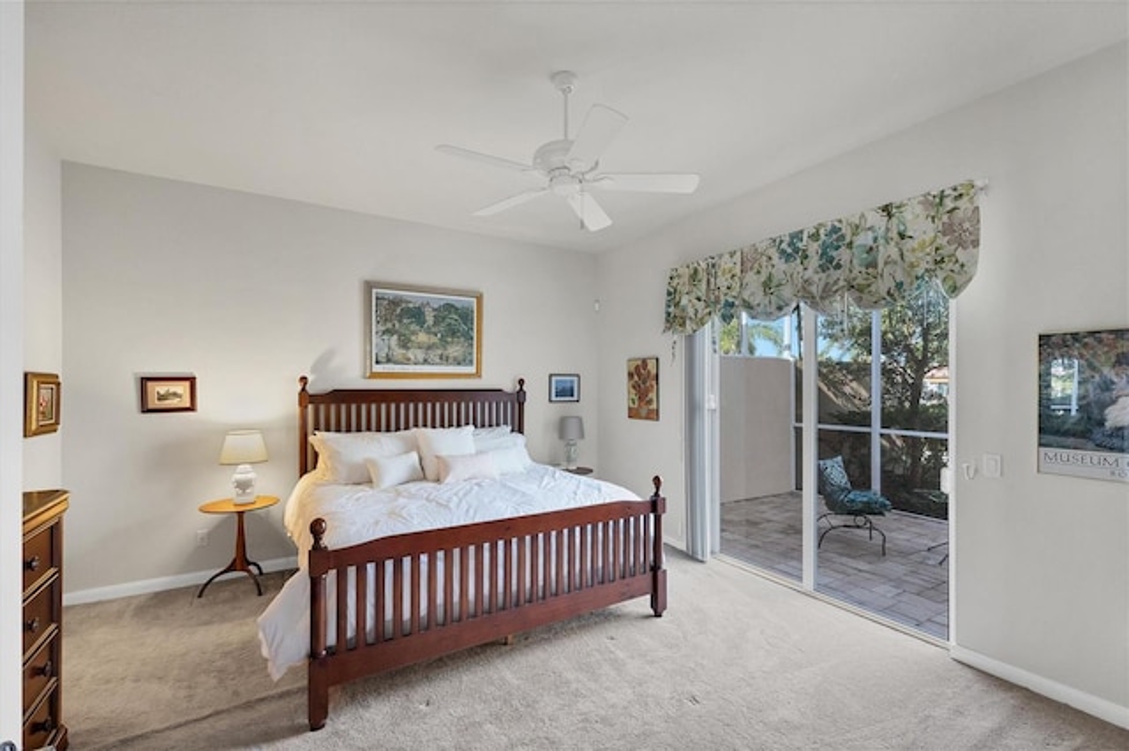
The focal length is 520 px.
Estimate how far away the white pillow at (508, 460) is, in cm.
414.3
